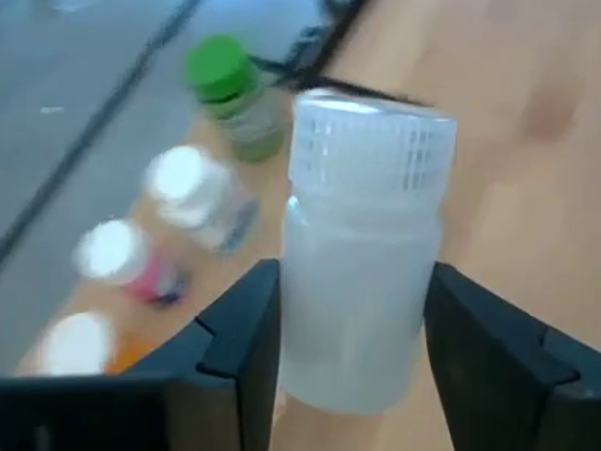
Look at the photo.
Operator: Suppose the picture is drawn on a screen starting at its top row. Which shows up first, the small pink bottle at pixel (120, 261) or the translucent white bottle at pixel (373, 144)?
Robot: the translucent white bottle
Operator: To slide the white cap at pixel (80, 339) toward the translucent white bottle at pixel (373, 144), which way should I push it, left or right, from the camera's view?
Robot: right
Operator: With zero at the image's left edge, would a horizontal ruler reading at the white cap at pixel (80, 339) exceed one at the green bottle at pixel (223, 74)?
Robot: no
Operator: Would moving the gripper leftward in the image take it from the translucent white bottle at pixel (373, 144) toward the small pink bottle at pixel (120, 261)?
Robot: yes
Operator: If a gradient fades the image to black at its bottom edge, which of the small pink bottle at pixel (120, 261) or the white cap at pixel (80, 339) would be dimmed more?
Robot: the white cap
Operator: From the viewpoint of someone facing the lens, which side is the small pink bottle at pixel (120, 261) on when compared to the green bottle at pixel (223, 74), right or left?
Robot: right
